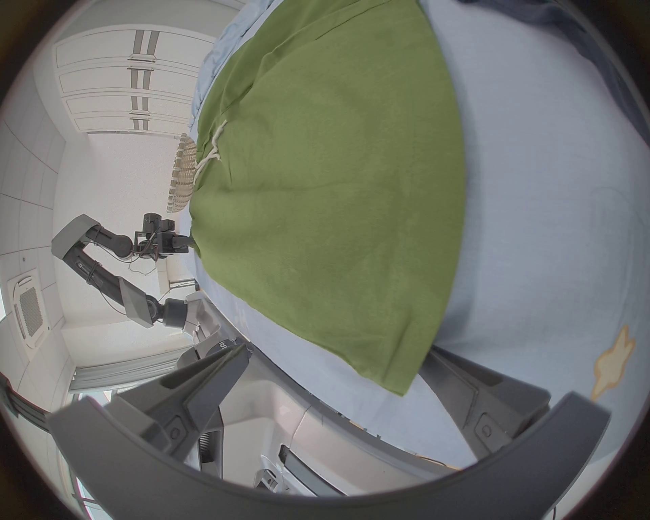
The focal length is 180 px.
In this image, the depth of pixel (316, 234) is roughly 10 cm.
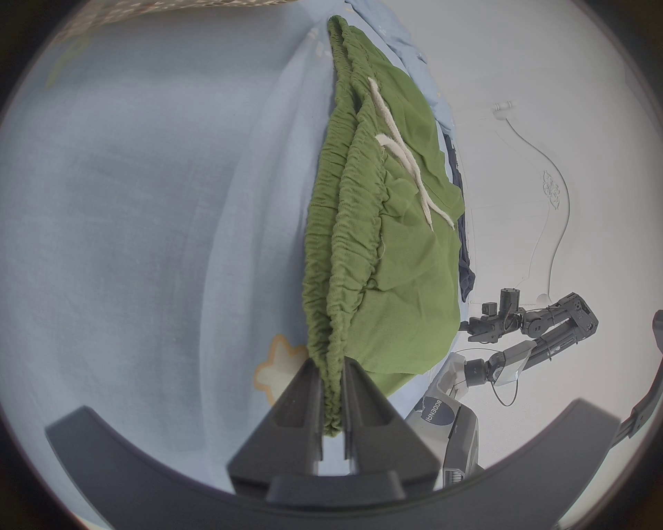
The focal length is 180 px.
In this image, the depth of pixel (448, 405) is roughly 24 cm.
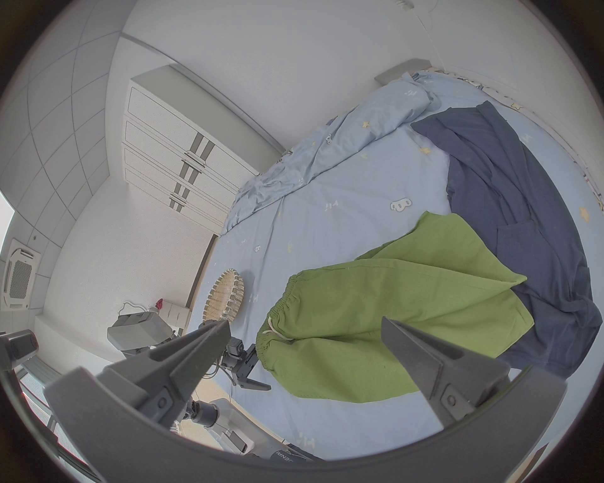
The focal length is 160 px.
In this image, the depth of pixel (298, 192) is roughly 73 cm.
